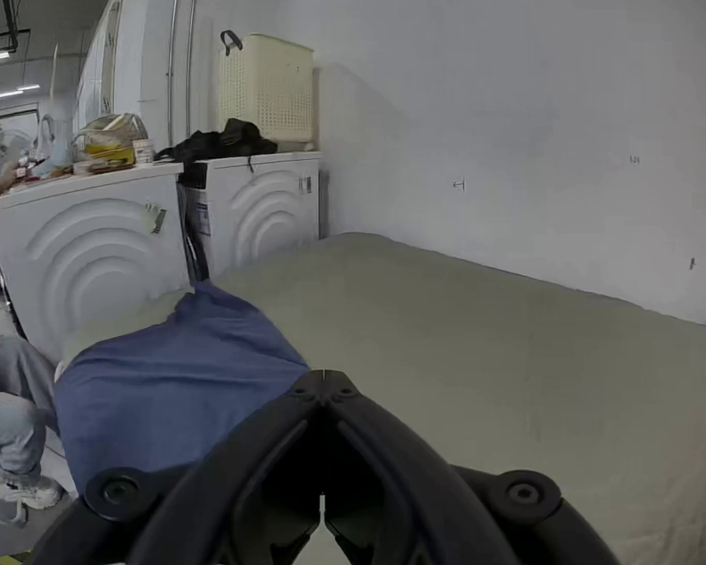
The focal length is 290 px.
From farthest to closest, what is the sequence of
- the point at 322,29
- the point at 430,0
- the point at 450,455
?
the point at 322,29 → the point at 430,0 → the point at 450,455

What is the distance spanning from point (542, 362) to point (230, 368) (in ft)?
1.990

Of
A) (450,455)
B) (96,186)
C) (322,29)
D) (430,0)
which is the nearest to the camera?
(450,455)

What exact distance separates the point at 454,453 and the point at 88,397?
58.3 cm

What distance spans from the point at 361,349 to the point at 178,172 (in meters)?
0.674

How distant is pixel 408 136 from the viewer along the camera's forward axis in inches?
42.10

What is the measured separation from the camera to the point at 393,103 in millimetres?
1051

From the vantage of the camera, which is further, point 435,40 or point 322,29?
point 322,29

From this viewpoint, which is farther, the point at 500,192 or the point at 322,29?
the point at 322,29

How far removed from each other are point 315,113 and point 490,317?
1.211 metres

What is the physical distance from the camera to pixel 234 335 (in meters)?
0.564

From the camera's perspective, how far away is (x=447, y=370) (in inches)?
20.40

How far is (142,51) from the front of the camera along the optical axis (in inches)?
38.04

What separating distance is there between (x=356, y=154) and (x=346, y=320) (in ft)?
2.904

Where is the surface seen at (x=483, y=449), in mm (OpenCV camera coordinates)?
(189, 243, 361)

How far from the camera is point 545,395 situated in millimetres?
440

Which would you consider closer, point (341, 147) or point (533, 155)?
point (533, 155)

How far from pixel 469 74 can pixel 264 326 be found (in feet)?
3.462

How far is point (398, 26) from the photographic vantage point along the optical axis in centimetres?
88.6

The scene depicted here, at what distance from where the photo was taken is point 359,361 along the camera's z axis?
536mm

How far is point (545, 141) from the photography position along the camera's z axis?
2.532ft

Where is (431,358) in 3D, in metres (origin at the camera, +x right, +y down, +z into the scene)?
(0.150, 0.147, 0.548)

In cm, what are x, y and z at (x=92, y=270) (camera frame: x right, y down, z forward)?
(-67.0, -0.7, 56.5)
